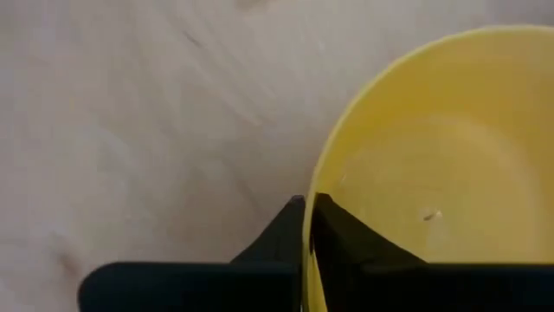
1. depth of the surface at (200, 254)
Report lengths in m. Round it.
0.12 m
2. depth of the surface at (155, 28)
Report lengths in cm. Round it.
12 cm
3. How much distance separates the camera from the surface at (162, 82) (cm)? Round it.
12 cm
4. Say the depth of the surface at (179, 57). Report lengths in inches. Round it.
5 in
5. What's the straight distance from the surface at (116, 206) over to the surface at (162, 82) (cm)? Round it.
6 cm
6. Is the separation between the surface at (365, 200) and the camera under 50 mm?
Nope
